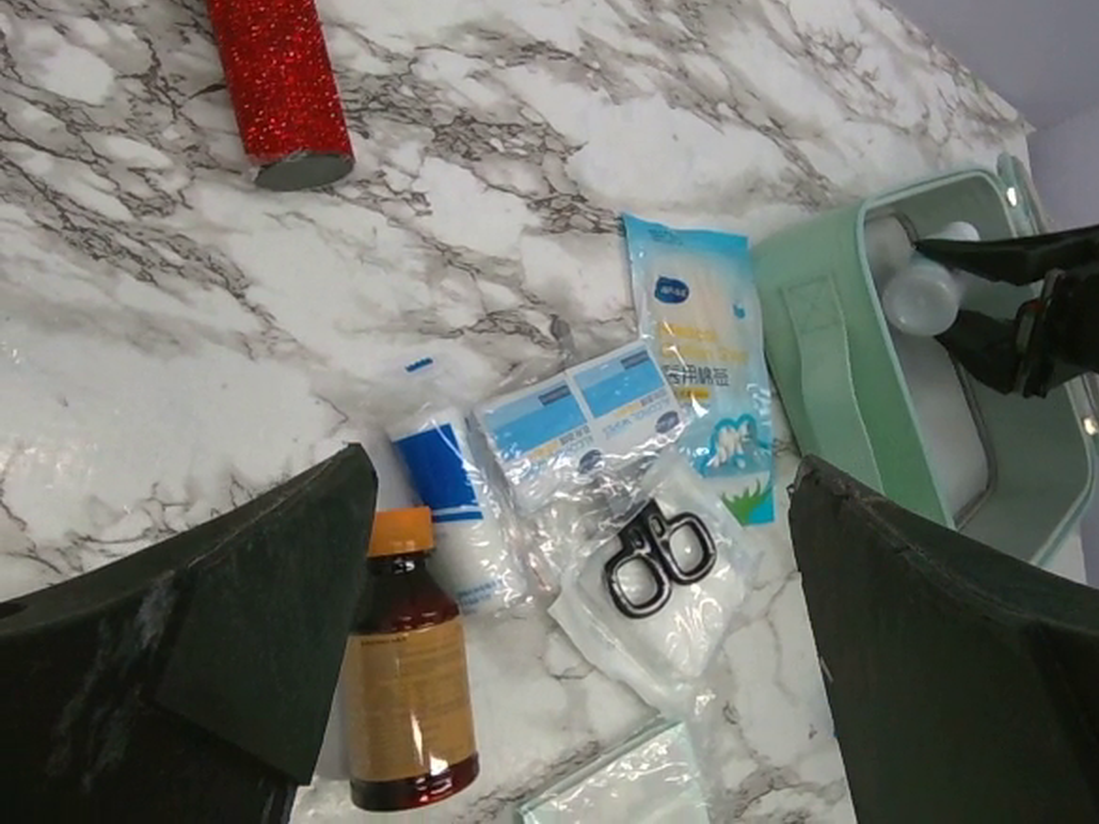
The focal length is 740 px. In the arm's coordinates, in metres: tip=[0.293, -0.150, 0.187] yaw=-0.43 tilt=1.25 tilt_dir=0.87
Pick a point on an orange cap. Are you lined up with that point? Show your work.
Orange cap: at (403, 531)
Going straight down, the gripper lands at: (312, 530)
Gap right in the picture ~ 0.021 m
Gap up in the picture ~ -0.001 m
Picture right, in the arm's axes = (cos(yaw), sin(yaw)) = (cos(-0.43), sin(-0.43)) = (0.909, -0.417)
Picture up, in the arm's axes = (-sin(yaw), cos(yaw)) = (0.417, 0.909)
Move = gap right * picture right + gap up * picture up = 0.021 * (0.909, -0.417) + (-0.001) * (0.417, 0.909) = (0.019, -0.010) m
New position = tip + move = (0.293, -0.150) + (0.019, -0.010) = (0.312, -0.160) m
Distance to move = sqrt(0.019**2 + (-0.010)**2) = 0.021 m
Lined up (within 0.02 m)? 0.021 >= 0.02, so no
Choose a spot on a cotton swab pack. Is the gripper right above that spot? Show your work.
Cotton swab pack: at (691, 277)
Going straight down, the gripper lands at: (312, 530)
Gap right in the picture ~ 0.188 m
Gap up in the picture ~ 0.148 m
Picture right, in the arm's axes = (cos(yaw), sin(yaw)) = (cos(-0.43), sin(-0.43)) = (0.909, -0.417)
Picture up, in the arm's axes = (-sin(yaw), cos(yaw)) = (0.417, 0.909)
Move = gap right * picture right + gap up * picture up = 0.188 * (0.909, -0.417) + 0.148 * (0.417, 0.909) = (0.233, 0.056) m
New position = tip + move = (0.293, -0.150) + (0.233, 0.056) = (0.526, -0.094) m
Distance to move = sqrt(0.233**2 + 0.056**2) = 0.240 m
Lined up (within 0.02 m)? 0.240 >= 0.02, so no
